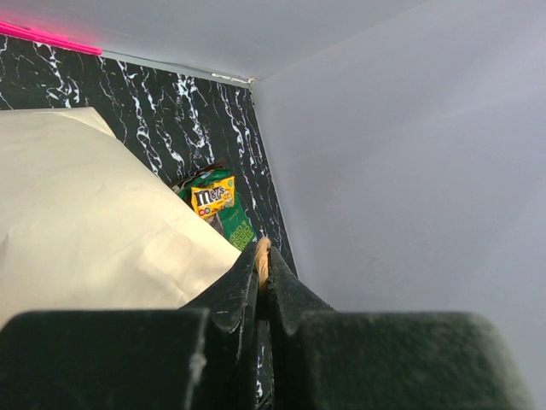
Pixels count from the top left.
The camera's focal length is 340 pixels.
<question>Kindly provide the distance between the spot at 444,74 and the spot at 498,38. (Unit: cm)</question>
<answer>10.7 cm.</answer>
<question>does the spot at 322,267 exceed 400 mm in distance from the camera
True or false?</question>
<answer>True.</answer>
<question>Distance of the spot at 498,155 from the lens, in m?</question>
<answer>0.666 m.</answer>
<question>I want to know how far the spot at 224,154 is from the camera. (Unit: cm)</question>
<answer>75.7 cm.</answer>
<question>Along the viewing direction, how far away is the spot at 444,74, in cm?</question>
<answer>70.2 cm.</answer>
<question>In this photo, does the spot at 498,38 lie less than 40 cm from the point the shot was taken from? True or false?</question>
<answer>False.</answer>
